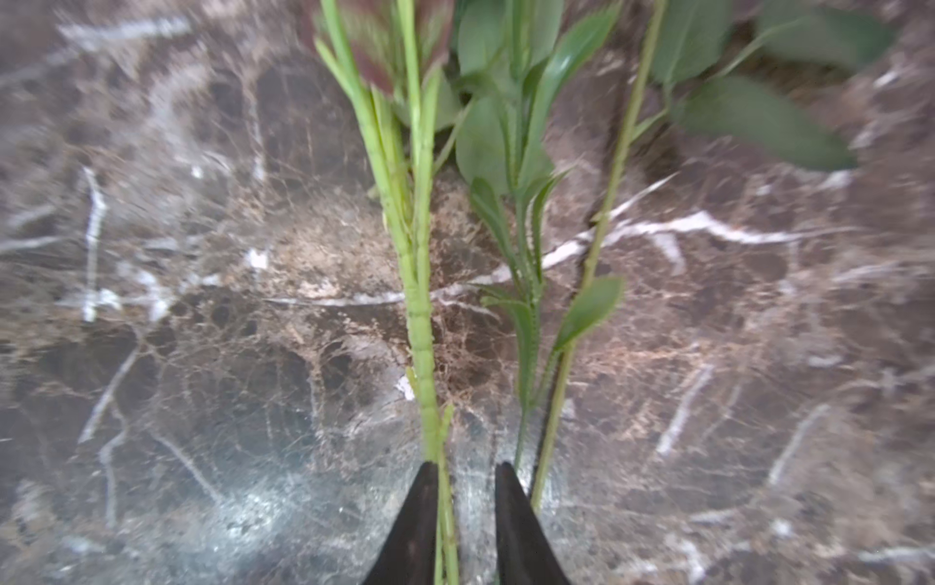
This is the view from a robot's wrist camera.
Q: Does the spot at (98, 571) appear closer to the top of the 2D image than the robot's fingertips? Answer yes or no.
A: No
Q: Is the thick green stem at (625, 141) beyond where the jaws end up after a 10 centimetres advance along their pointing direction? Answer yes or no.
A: No
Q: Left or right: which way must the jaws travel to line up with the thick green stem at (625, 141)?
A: right
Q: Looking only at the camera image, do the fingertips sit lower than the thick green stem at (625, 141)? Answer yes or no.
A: Yes
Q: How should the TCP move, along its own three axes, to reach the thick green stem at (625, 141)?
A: Right by 6.5 centimetres, up by 8.0 centimetres, forward by 8.4 centimetres
